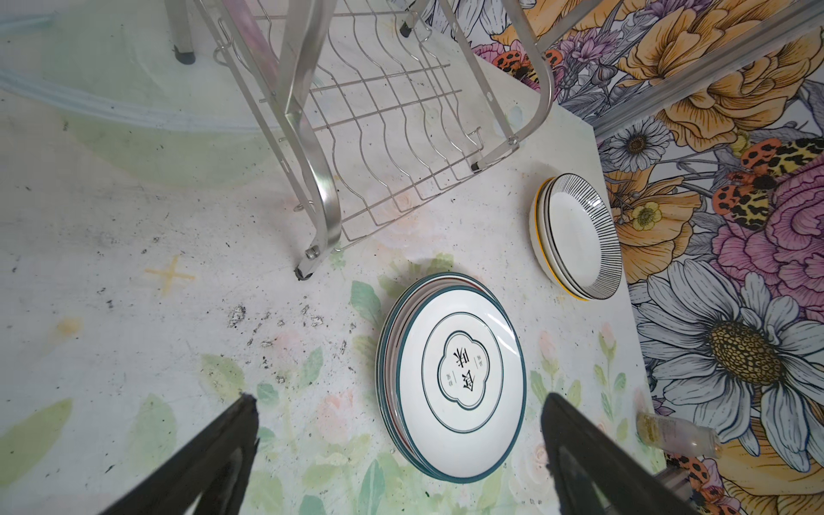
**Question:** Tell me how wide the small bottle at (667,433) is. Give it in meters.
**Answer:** 0.054

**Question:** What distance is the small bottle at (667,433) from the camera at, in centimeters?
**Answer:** 48.5

